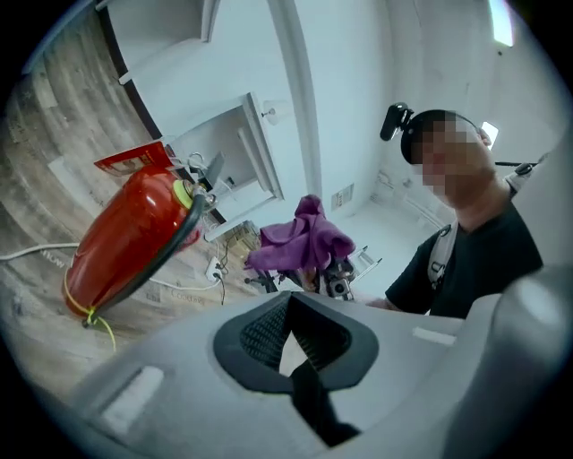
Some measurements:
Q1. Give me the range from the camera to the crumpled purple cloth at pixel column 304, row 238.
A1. Depth: 0.18 m.

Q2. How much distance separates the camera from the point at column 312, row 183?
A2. Estimated at 1.87 m.

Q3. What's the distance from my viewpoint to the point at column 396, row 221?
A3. 2.39 m or so.

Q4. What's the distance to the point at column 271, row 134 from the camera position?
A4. Maybe 1.17 m.

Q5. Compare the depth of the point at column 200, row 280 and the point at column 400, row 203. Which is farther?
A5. The farther one is the point at column 400, row 203.

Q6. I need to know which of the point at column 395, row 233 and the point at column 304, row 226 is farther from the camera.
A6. That would be the point at column 395, row 233.

